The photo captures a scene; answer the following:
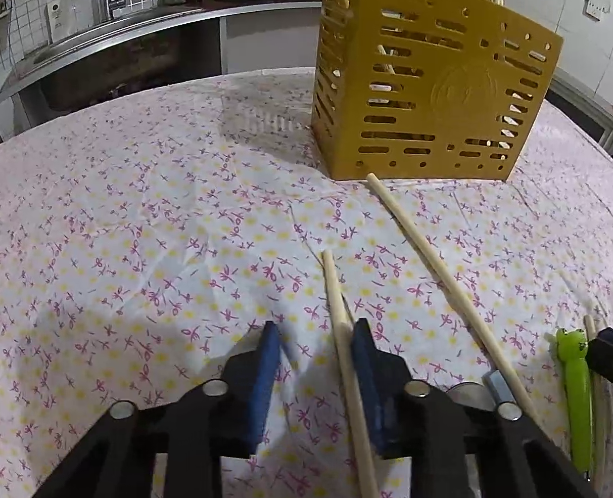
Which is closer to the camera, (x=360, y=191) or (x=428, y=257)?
(x=428, y=257)

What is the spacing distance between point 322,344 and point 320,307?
1.7 cm

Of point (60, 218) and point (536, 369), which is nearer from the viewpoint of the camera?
point (536, 369)

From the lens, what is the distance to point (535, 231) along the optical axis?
0.177m

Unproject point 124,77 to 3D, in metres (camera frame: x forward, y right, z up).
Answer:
(0.648, -0.496, 0.465)

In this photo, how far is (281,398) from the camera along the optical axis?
0.108 m

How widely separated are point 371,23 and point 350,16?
11mm

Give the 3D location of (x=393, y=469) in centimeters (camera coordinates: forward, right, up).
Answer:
(9.2, 3.2, -8.2)

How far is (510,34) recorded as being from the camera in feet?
0.391

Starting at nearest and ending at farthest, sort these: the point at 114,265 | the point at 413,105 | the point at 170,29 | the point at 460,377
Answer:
the point at 460,377
the point at 114,265
the point at 413,105
the point at 170,29

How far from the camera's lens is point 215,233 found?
0.507ft

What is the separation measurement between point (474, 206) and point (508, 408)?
0.511 ft

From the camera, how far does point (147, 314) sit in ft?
0.407

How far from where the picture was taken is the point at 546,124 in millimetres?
317

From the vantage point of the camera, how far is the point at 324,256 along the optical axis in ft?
0.495

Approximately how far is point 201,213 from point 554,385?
21.0cm

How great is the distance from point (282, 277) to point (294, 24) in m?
1.075

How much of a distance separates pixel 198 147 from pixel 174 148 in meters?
0.019

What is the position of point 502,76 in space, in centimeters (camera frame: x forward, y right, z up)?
(14.2, 11.9, 10.7)

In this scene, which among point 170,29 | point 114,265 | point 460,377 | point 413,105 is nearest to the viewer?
point 460,377

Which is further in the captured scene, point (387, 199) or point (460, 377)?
point (387, 199)

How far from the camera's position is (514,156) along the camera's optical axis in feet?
0.642

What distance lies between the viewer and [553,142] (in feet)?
0.917
